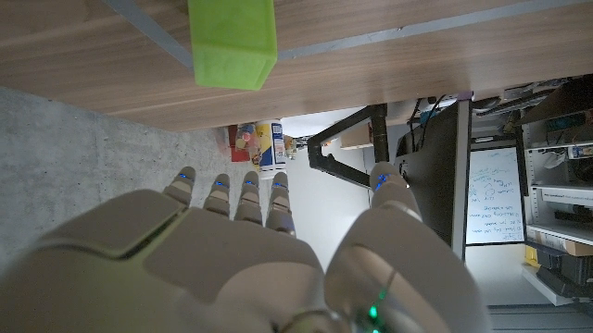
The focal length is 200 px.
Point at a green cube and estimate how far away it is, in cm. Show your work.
Position in the image: (232, 23)
Edges: (192, 44), (276, 44)
Span in the image = 276 − 192 = 84 px
Physical span ≈ 5.4 cm
Depth = focal length × physical span ÷ span in the image = 200 × 5.4 ÷ 84 = 12.9 cm
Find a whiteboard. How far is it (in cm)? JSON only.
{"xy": [495, 204], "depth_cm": 172.7}
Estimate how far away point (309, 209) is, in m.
2.20
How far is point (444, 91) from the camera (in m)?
0.42
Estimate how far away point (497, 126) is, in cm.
173.4
